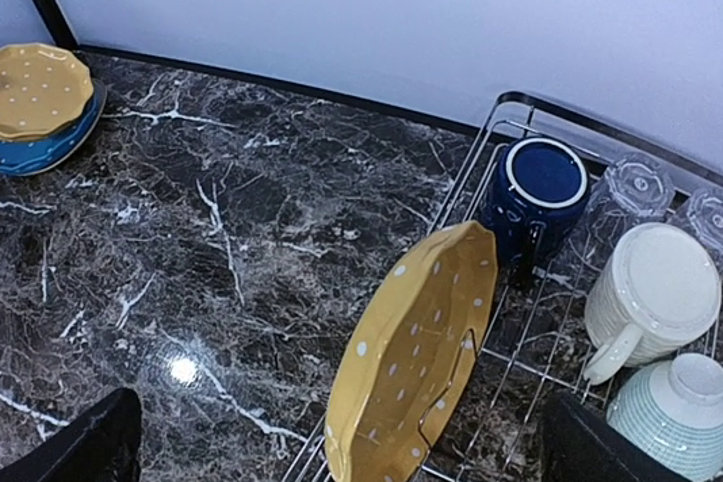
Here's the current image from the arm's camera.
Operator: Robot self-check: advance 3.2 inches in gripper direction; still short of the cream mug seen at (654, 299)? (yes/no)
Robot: Yes
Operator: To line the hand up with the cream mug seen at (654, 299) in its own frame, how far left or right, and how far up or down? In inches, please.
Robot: right by 8.9; down by 4.1
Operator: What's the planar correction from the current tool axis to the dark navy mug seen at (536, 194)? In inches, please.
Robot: right by 6.0; down by 2.4
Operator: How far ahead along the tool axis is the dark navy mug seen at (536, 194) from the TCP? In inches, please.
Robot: 9.5
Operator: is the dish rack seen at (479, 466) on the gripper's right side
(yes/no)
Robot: Yes
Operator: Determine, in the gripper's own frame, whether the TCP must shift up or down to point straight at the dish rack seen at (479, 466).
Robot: down
